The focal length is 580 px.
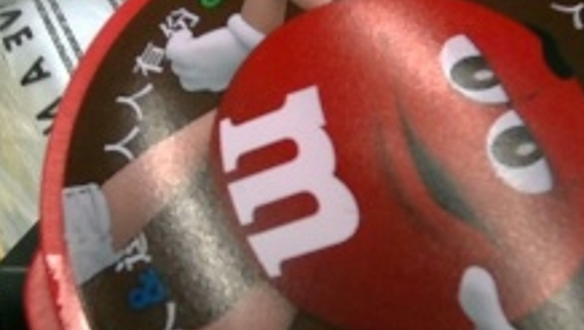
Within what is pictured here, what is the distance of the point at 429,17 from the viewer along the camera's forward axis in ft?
0.258

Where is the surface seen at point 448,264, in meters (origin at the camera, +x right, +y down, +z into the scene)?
(0.018, 0.011, 0.068)

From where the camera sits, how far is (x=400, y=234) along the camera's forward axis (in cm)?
6.9

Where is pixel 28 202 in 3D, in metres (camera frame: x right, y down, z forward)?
(-0.088, 0.012, 0.195)

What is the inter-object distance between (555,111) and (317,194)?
0.107ft

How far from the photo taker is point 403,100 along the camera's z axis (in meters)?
0.074

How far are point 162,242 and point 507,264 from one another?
4.0 centimetres

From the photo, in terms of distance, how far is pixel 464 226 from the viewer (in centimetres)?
6.9

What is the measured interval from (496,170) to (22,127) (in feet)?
0.620

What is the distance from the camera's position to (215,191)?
71mm

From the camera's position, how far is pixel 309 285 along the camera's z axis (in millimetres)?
67

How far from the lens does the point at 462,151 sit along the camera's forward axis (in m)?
0.072

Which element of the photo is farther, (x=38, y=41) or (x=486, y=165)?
(x=38, y=41)

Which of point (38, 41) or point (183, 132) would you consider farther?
point (38, 41)

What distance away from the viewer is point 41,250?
66 mm

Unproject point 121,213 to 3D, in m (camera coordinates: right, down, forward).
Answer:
(-0.020, 0.006, 0.069)

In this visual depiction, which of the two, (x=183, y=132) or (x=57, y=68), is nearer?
(x=183, y=132)

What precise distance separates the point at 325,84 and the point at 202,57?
0.055 feet

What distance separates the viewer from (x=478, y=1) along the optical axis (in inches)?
3.13

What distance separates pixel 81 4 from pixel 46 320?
0.845 ft

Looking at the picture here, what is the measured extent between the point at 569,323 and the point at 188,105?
52 mm
